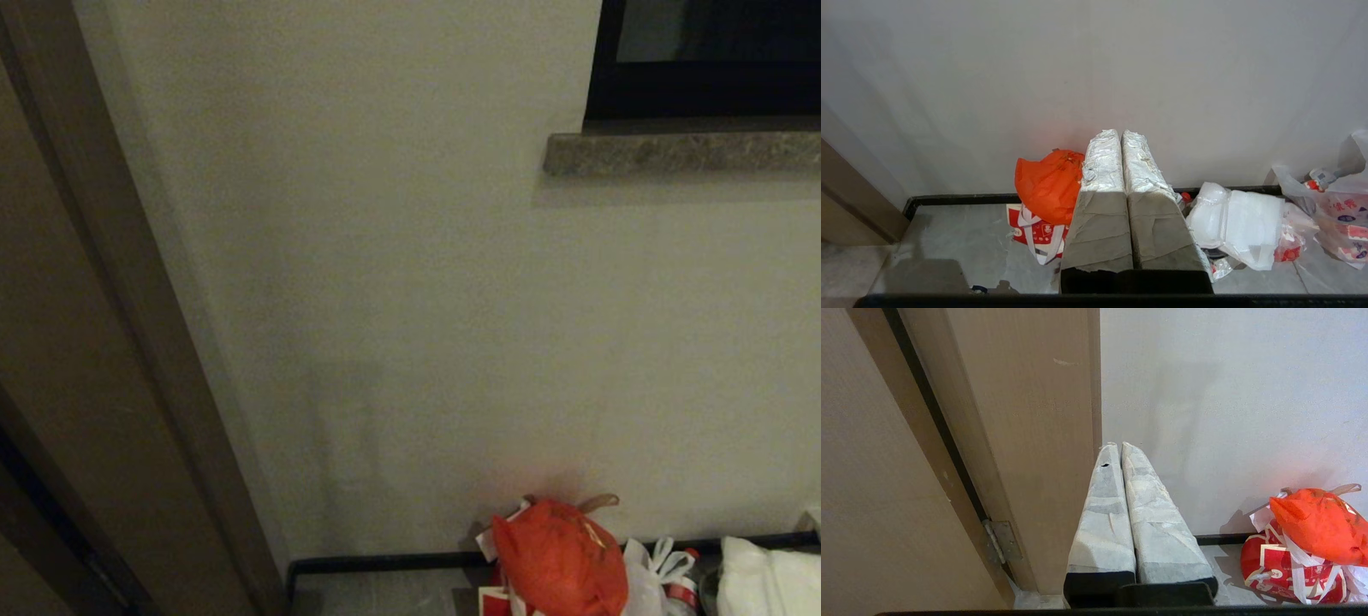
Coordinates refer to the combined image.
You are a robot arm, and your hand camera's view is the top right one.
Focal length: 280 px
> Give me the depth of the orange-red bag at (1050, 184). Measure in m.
0.645
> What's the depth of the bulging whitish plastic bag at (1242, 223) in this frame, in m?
0.727
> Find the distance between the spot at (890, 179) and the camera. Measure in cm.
85.6
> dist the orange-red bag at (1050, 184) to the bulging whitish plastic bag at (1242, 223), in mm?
512
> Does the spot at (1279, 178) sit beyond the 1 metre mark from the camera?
nope
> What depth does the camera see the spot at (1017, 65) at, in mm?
594
